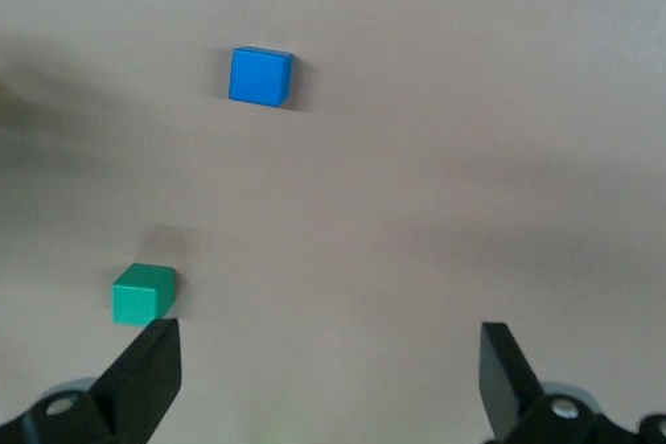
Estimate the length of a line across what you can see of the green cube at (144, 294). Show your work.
Actual size ≈ 6.4 cm
Endpoints: (112, 292), (173, 297)
Size in pixels = sqrt((173 - 112)^2 + (297 - 292)^2) = 61 px
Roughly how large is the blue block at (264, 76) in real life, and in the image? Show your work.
Actual size ≈ 5.6 cm
Endpoints: (230, 72), (289, 80)
Size in pixels = sqrt((289 - 230)^2 + (80 - 72)^2) = 60 px
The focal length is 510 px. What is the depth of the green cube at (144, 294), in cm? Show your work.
Distance = focal length * actual size / size in pixels = 510 * 6.4 / 61 = 53.5 cm
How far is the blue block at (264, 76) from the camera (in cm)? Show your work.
Distance = focal length * actual size / size in pixels = 510 * 5.6 / 60 = 47.6 cm
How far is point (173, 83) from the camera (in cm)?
54.0
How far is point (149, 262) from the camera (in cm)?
59.1
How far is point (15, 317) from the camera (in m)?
0.610
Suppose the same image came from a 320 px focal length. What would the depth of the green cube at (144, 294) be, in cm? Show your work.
Distance = focal length * actual size / size in pixels = 320 * 6.4 / 61 = 33.6 cm
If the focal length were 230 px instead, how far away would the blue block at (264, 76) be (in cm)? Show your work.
Distance = focal length * actual size / size in pixels = 230 * 5.6 / 60 = 21.5 cm
